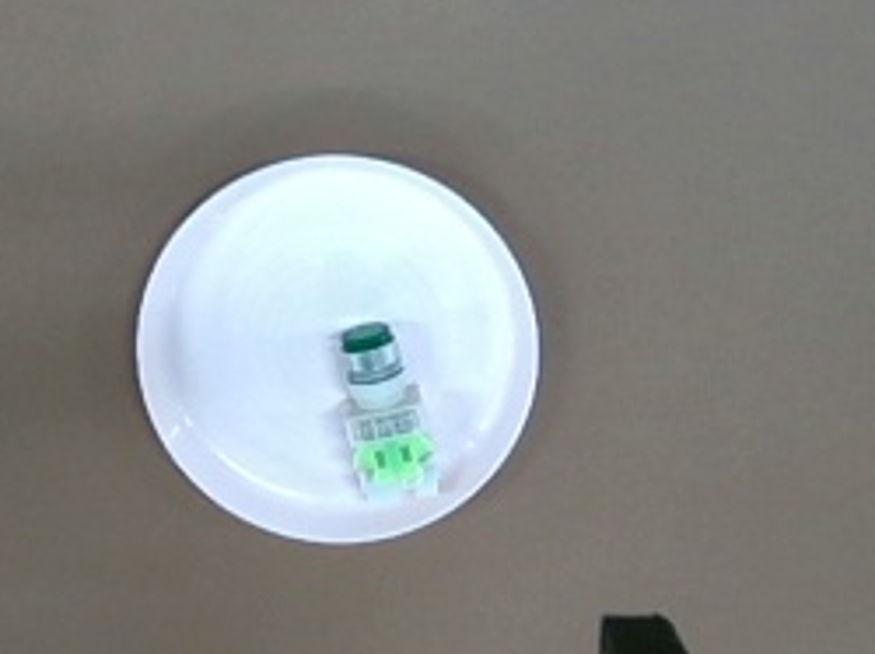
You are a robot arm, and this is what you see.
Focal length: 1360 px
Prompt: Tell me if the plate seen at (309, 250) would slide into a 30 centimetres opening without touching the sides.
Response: Yes.

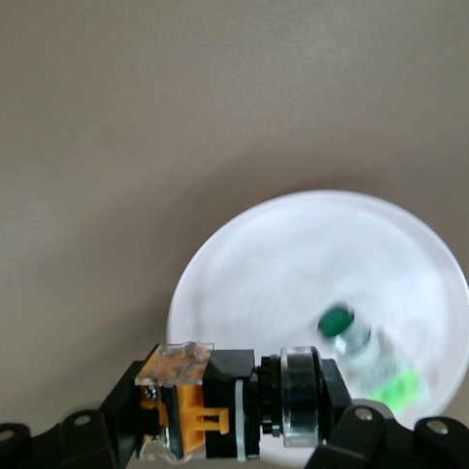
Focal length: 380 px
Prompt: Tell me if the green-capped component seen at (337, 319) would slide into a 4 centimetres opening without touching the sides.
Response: Yes.

